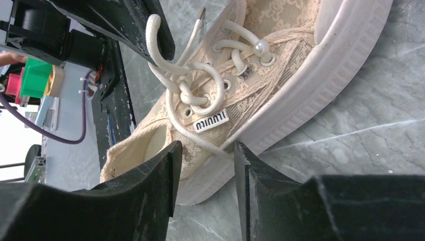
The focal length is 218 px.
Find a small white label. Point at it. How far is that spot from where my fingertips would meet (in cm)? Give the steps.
Where the fingertips would meet: at (207, 147), depth ≈ 14.9 cm
Small white label: at (211, 121), depth ≈ 13.7 cm
Forward = object depth − fingertip depth = 13.7 − 14.9 = -1.2 cm
Right of the fingertips ≈ 0.3 cm
Down from the fingertips ≈ -1.8 cm
Total distance = √(forward² + right² + down²) = √((-1.2)² + 0.3² + (-1.8)²) = 2.2 cm
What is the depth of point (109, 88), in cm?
39.2
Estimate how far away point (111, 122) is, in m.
0.377
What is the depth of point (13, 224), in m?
0.034
